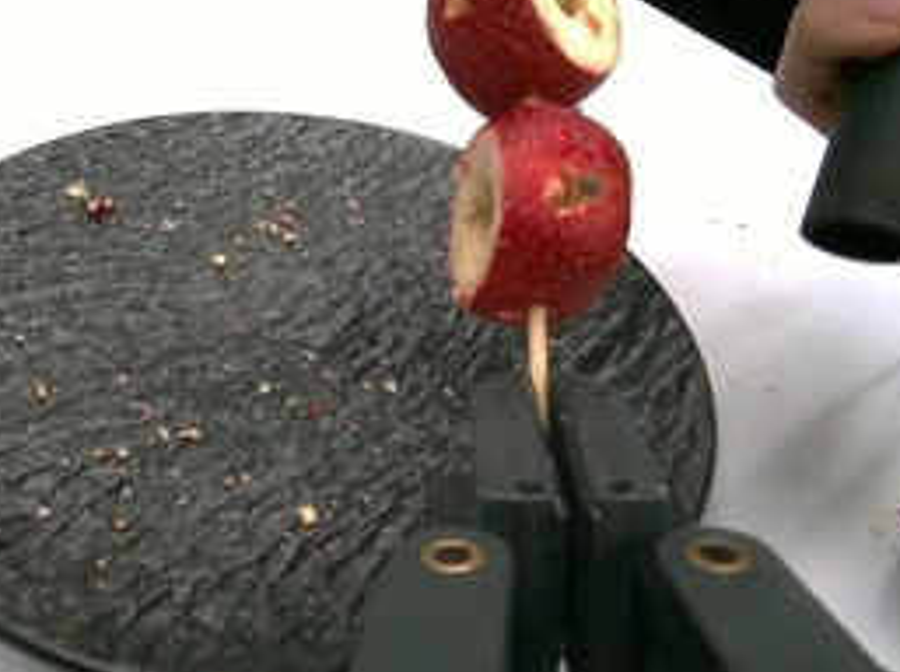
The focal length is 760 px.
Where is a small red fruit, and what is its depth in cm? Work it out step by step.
Location: (541, 208)
Edges: (539, 106), (539, 302)
Span in pixels = 302 - 106 = 196 px
Actual span: about 2.4 cm
Distance from the camera = focal length * actual span / span in pixels = 760 * 2.4 / 196 = 9.3 cm
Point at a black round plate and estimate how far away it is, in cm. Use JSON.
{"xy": [110, 400], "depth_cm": 17.5}
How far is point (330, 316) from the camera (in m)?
0.216
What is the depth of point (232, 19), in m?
0.367
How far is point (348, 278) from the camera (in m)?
0.229
